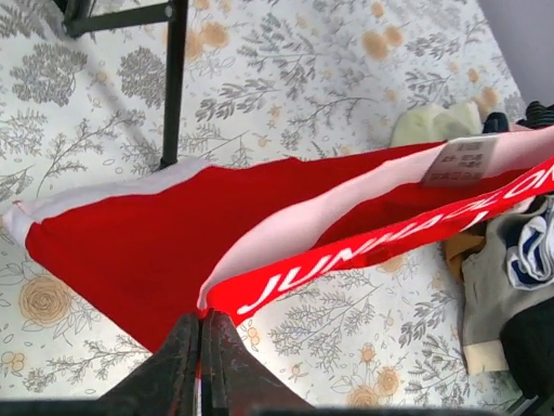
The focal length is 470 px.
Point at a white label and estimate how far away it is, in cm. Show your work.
Location: (458, 169)
Opposite edges: (456, 139), (462, 185)
Span in pixels = √((462 - 456)² + (185 - 139)²) = 46 px
Physical span ≈ 2.4 cm
Depth = focal length · physical span / span in pixels = 470 · 2.4 / 46 = 24.5 cm
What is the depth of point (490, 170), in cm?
24.1
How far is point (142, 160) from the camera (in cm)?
42.8
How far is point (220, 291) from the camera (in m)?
0.147
